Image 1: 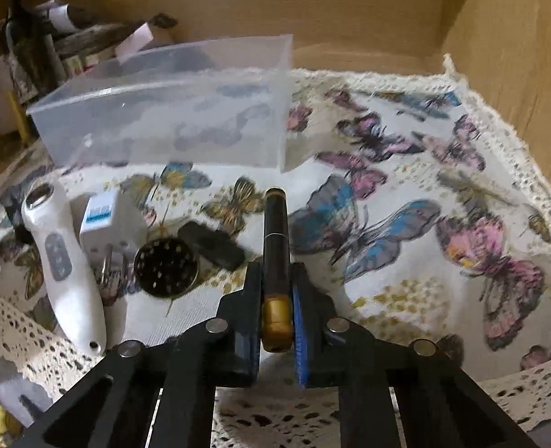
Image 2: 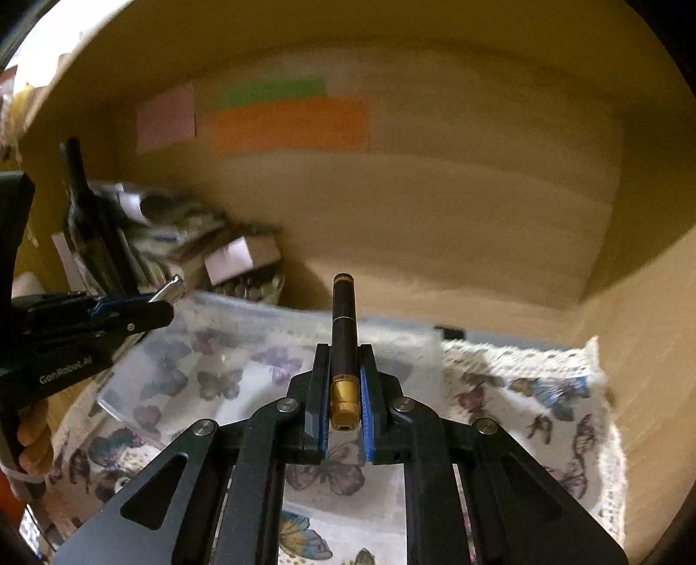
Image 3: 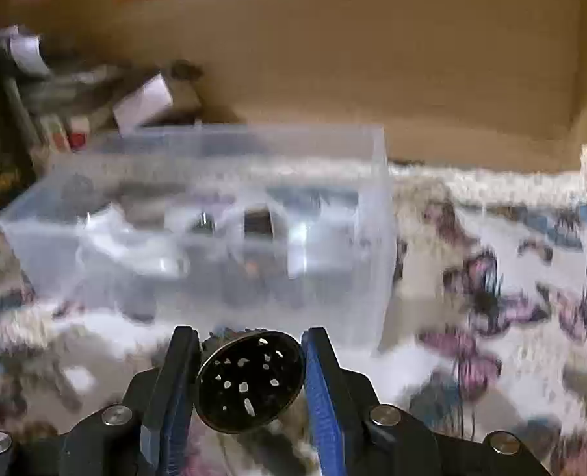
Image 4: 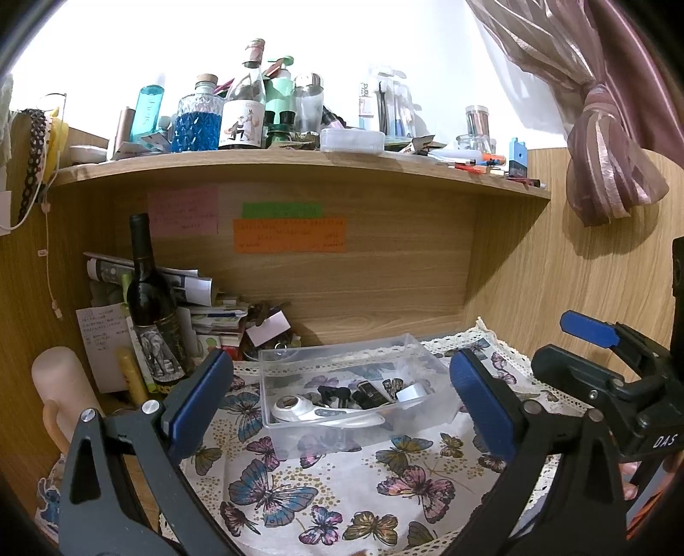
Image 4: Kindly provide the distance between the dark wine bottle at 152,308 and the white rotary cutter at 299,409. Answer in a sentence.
Measured point to point, the dark wine bottle at 152,308 and the white rotary cutter at 299,409 are 8.9 in apart.
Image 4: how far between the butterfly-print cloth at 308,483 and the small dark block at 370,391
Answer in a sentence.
The distance of the butterfly-print cloth at 308,483 from the small dark block at 370,391 is about 7.2 in.
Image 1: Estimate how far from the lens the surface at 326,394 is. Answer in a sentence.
In camera coordinates, the surface at 326,394 has a depth of 3.9 in.
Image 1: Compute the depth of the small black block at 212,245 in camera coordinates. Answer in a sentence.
From where the picture was taken, the small black block at 212,245 is about 6.1 in away.
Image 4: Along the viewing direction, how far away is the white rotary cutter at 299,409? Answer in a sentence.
Seen from the camera, the white rotary cutter at 299,409 lies at a depth of 12.0 in.
